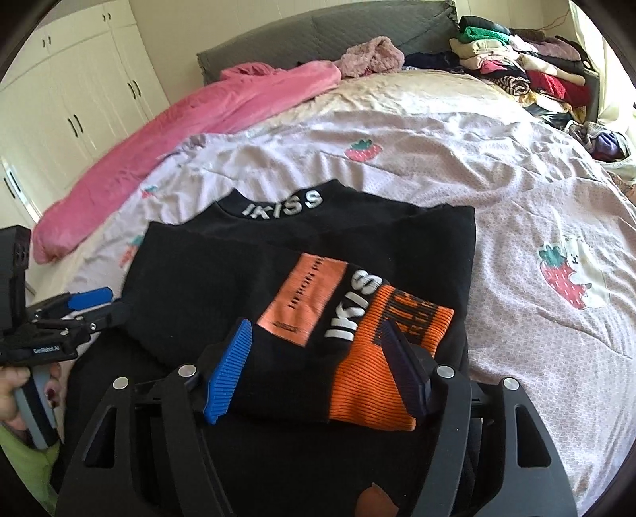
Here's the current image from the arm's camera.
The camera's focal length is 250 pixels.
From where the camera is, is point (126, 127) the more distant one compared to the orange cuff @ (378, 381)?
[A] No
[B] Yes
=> B
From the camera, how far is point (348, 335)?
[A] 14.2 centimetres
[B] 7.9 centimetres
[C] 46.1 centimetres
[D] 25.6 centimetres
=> A
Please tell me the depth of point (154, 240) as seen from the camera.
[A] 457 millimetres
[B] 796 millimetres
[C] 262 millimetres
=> C
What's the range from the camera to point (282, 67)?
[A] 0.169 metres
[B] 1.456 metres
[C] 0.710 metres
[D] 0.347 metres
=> B
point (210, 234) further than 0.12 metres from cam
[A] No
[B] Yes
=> B
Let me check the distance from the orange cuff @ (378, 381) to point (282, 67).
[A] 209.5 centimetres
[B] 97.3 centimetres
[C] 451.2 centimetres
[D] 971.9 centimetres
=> A
